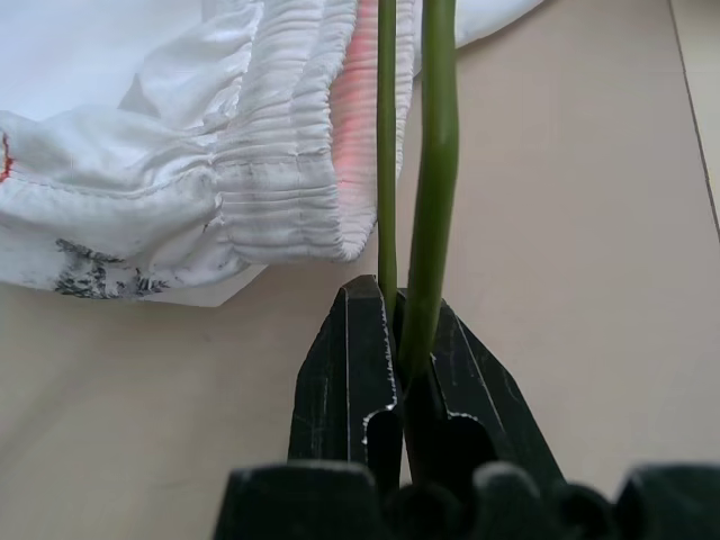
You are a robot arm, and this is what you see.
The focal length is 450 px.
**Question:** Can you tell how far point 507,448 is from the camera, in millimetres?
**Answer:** 57mm, roughly.

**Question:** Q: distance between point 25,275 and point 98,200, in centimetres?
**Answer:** They're about 4.2cm apart.

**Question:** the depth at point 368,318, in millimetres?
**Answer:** About 73mm from the camera.

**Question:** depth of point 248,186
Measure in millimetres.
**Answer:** I'd say 104mm.

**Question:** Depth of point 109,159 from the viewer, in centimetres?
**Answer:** It's about 11.0cm away.

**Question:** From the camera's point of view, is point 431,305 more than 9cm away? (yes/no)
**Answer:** No.

